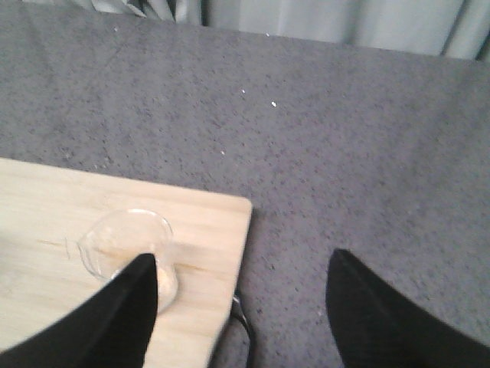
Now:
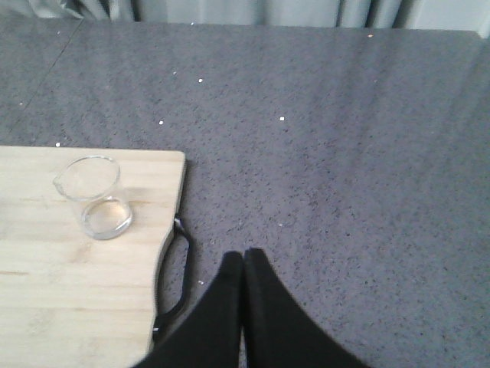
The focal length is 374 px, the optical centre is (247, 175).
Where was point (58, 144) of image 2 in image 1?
[96, 166]
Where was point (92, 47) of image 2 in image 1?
[151, 50]
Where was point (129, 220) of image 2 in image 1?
[173, 293]
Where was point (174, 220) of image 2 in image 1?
[233, 301]
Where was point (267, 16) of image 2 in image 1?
[357, 34]
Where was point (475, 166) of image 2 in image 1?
out of view
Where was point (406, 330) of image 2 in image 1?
out of view
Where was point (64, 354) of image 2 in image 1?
out of view
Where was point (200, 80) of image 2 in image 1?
[273, 103]
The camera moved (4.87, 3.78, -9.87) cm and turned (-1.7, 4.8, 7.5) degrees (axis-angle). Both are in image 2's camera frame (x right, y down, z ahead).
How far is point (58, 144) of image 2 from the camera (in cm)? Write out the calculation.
Match in image 1: (96, 166)
Lens distortion: small
Without the rotation = (96, 166) rotated by (1.7, -4.8, -7.5) degrees = (58, 177)
Shift in y = 177 - 144 = 33 px
Pixels from centre = 177 - 175 = 2 px
Depth = (focal length * move down - pixels from centre * move ahead) / shift = (374 * 3.78 - 2 * (-9.87)) / 33 = (1413.72 - (-19.74)) / 33 = 1433.46 / 33 = 43.4 cm
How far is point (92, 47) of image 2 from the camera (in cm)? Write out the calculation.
Match in image 1: (151, 50)
Lens distortion: small
Without the rotation = (151, 50) rotated by (1.7, -4.8, -7.5) degrees = (99, 50)
Shift in x = 99 - 92 = 7 px, too small to triangulate
Depth by eye ≈ 58.7 cm
